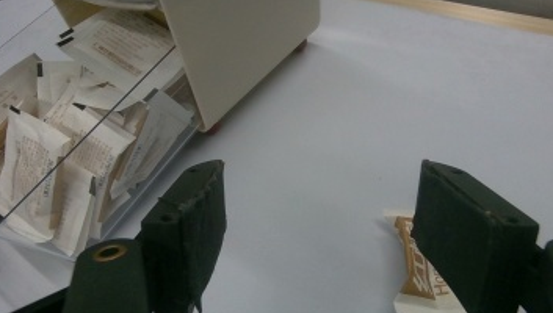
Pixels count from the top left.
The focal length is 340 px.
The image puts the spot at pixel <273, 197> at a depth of 21cm.
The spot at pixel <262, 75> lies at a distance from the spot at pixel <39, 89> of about 15cm.
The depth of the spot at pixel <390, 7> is 35cm.
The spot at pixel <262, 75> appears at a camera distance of 26cm.
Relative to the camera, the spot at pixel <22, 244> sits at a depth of 21cm.
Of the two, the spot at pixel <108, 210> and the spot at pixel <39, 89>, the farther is the spot at pixel <39, 89>.
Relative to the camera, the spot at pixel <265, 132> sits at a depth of 25cm.
